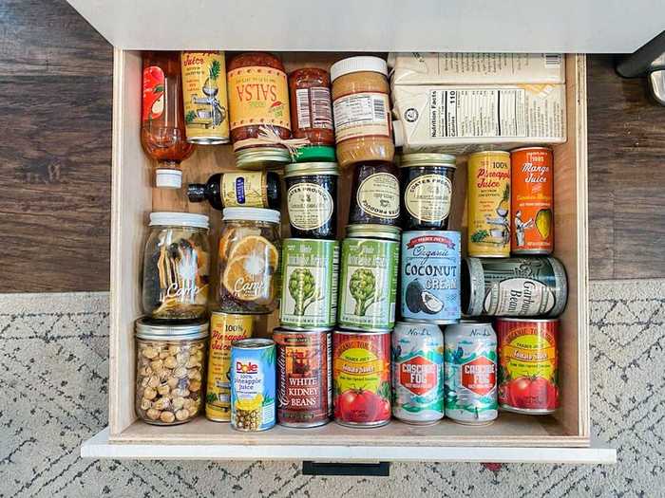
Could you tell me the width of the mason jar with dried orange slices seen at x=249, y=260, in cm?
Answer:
Somewhere near 7.3 cm.
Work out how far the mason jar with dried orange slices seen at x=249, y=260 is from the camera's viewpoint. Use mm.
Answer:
1016 mm from the camera.
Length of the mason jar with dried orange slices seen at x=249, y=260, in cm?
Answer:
I'd guess 12.8 cm.
